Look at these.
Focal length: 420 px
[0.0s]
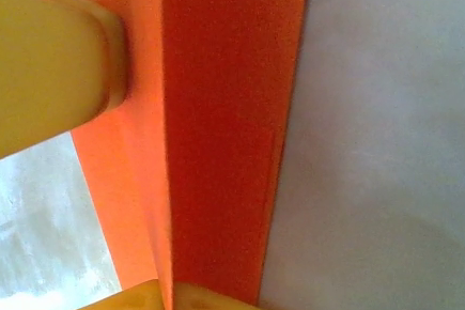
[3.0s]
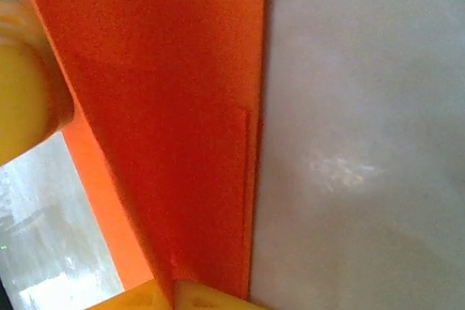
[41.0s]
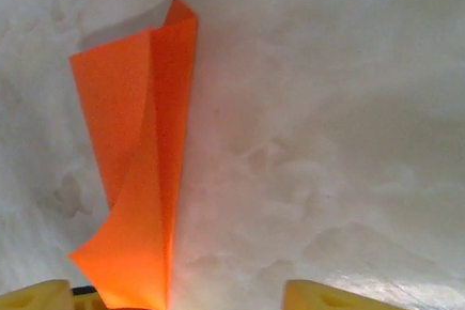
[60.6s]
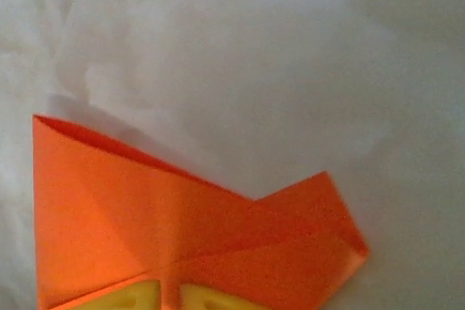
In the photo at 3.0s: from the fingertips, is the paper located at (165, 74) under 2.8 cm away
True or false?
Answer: false
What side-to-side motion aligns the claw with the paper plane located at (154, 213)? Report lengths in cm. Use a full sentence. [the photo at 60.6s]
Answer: The lateral offset of the paper plane located at (154, 213) from the gripper fingertips is 0.5 cm to the left.
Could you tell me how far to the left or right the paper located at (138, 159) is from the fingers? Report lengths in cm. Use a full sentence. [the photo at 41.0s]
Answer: The lateral shift required before the jaws line up with the paper located at (138, 159) is 1.6 cm to the left.
